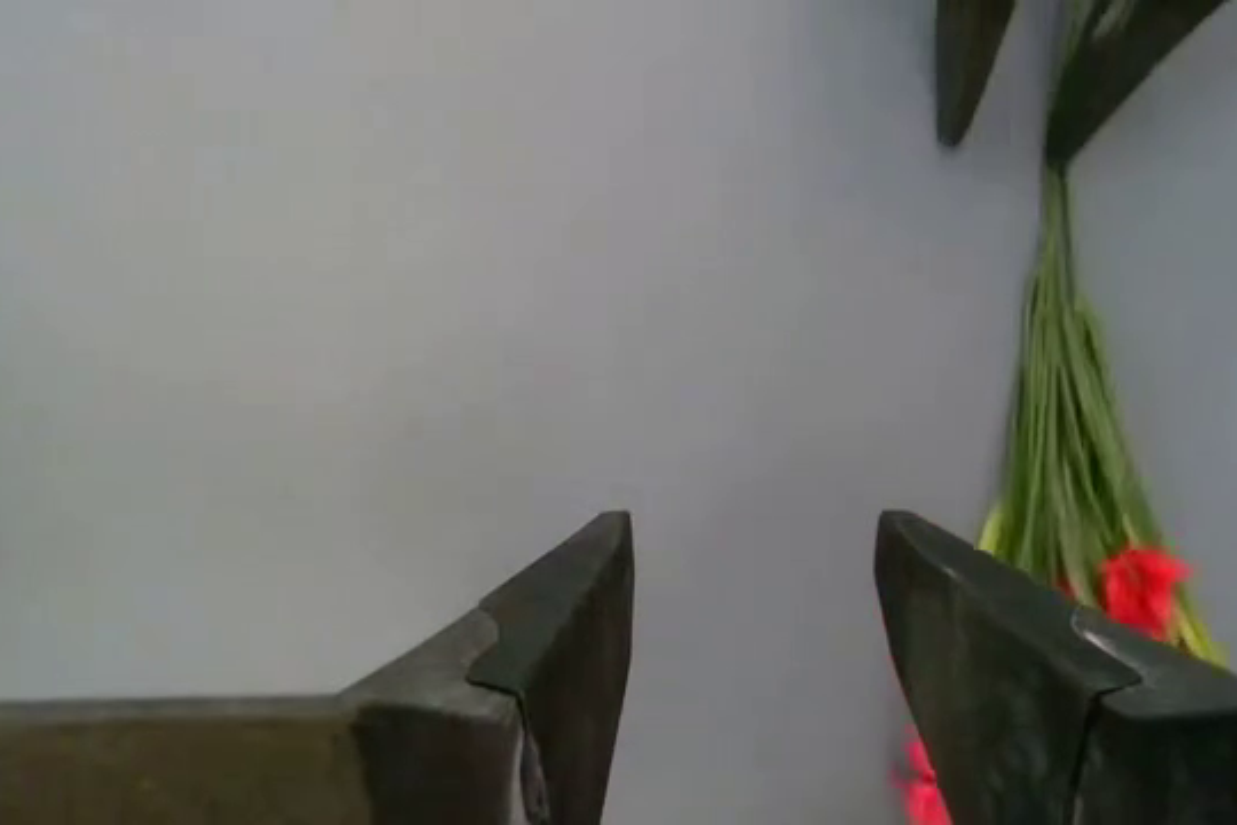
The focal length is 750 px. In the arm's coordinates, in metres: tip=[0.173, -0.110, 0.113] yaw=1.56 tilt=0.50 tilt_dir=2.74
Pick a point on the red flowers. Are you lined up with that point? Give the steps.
Red flowers: pixel (1077, 493)
Going straight down, the gripper lands at: (648, 527)
Offset right in the picture ≈ 0.131 m
Offset up in the picture ≈ 0.009 m
Picture right, in the arm's axes = (cos(yaw), sin(yaw)) = (cos(1.56), sin(1.56)) = (0.011, 1.000)
Picture up, in the arm's axes = (-sin(yaw), cos(yaw)) = (-1.000, 0.011)
Move = offset right · picture right + offset up · picture up = 0.131 · (0.011, 1.000) + 0.009 · (-1.000, 0.011) = (-0.008, 0.131) m
New position = tip + move = (0.173, -0.110) + (-0.008, 0.131) = (0.165, 0.021) m
Distance to move = √((-0.008)² + 0.131²) = 0.131 m
Lined up (within 0.02 m)? 0.131 ≥ 0.02, so no
